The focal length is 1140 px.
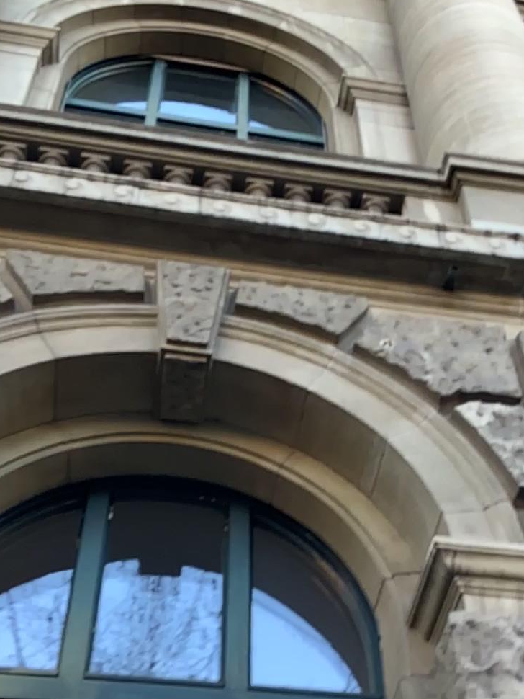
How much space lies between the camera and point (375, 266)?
187 inches

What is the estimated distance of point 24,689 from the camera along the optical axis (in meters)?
3.59

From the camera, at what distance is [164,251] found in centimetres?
461

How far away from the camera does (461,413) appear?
13.3ft

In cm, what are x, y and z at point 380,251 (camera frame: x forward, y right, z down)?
(478, 49, -41)

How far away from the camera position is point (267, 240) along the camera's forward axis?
4.73 metres

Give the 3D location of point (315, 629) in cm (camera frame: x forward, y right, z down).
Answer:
(467, 22, 116)

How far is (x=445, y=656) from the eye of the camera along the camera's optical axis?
130 inches

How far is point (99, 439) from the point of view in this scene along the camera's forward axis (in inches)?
166

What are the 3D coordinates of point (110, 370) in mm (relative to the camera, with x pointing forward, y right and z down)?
(4275, -561, 78)

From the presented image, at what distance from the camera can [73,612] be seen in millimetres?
3790

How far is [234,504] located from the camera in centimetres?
446
